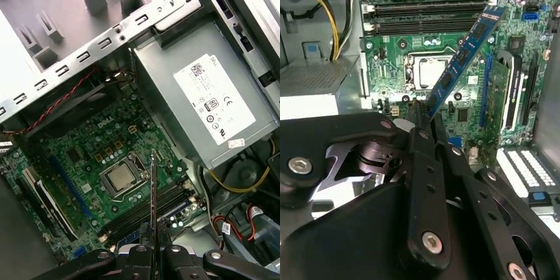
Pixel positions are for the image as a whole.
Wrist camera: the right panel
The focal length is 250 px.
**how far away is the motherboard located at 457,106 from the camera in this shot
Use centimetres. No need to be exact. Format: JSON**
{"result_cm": 37}

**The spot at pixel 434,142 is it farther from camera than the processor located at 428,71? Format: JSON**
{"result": false}

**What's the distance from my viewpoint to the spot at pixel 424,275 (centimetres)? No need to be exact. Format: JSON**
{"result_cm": 6}

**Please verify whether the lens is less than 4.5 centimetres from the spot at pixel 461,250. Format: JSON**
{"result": false}

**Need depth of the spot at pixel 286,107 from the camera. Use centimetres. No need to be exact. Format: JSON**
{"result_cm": 21}

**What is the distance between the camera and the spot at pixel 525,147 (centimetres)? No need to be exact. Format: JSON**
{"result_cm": 41}

